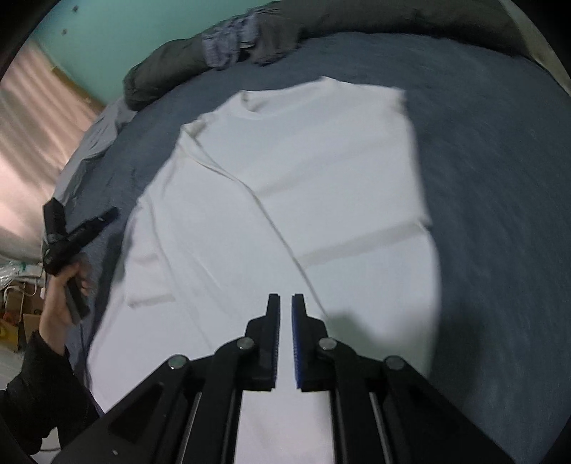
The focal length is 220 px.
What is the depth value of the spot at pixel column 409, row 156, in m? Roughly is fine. Somewhere near 0.22 m.
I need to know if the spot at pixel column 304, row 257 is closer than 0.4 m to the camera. yes
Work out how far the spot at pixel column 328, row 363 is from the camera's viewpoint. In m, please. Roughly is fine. I'd estimate 0.07 m.
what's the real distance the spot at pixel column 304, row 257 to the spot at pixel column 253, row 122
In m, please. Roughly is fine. ~0.29 m
